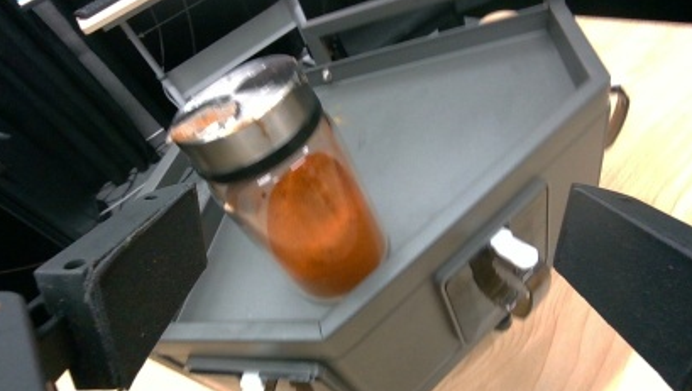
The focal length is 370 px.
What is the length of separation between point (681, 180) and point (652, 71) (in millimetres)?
140

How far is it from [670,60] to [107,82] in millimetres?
2692

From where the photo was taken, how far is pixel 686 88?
31.3cm

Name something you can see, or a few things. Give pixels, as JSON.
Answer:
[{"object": "tray", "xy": [462, 144]}, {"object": "jar", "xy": [281, 183]}]

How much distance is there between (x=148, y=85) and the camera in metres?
2.461

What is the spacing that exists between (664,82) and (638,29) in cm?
9.9

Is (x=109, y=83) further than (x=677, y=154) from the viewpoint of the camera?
Yes

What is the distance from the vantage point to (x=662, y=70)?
1.100 feet

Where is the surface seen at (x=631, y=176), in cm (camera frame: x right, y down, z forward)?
(21.7, -1.4, 27.5)

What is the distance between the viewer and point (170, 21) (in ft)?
7.279

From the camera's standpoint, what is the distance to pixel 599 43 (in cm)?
39.3

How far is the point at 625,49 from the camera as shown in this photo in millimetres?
371

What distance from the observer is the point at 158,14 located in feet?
7.149

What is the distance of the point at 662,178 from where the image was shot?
0.265 meters

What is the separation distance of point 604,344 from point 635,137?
182 millimetres

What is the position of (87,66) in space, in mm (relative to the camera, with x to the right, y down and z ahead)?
(-1545, -768, 2186)

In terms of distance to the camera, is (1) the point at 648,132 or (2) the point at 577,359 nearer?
(2) the point at 577,359
